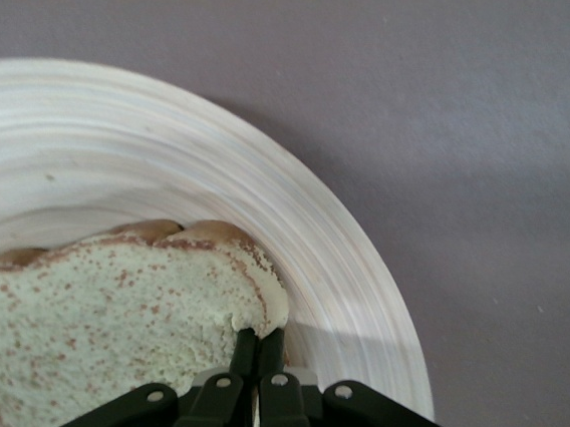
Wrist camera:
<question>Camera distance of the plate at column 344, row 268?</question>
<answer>5.6 inches</answer>
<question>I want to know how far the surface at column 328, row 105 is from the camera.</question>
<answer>6.8 inches</answer>
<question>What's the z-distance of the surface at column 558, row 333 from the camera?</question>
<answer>7.2 inches</answer>
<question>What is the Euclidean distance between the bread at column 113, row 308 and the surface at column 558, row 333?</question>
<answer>8.0 inches</answer>
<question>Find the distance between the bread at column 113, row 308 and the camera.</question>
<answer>6.1 inches</answer>
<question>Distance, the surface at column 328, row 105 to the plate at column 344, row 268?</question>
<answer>2.9 inches</answer>
